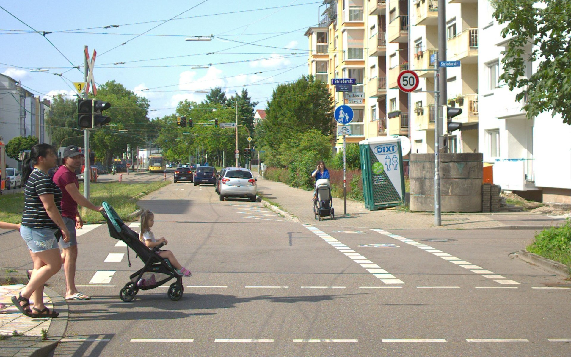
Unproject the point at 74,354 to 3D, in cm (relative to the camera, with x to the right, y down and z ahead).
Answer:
(-164, 140, 796)

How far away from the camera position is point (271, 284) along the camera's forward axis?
12.8m

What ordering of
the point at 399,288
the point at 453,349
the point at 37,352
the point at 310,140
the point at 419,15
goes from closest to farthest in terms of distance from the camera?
the point at 37,352 < the point at 453,349 < the point at 399,288 < the point at 419,15 < the point at 310,140

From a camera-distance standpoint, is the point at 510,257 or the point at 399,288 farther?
the point at 510,257

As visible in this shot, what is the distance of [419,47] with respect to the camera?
5820 centimetres

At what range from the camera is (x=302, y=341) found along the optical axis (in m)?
8.55

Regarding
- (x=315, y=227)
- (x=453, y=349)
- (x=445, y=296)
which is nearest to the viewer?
(x=453, y=349)

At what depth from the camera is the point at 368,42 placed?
75.1 m

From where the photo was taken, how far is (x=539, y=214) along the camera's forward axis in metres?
29.2

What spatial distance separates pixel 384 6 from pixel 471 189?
38266 millimetres

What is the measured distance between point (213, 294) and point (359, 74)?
64.7 meters

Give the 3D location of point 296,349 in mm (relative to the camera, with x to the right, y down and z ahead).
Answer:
(104, 1406, 8282)

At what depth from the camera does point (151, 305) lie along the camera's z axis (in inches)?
423

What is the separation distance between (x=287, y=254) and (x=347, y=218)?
12390mm

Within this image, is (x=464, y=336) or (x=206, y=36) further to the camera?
(x=206, y=36)

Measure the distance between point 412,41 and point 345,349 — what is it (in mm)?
54583

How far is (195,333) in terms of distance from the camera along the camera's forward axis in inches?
354

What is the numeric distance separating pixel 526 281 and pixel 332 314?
13.3 ft

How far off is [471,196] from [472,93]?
1778 centimetres

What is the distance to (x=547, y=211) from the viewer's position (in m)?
32.3

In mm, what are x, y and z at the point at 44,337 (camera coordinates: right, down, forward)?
(-2025, 1368, 8643)

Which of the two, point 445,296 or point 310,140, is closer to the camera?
point 445,296

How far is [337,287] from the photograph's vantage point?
12.5 meters
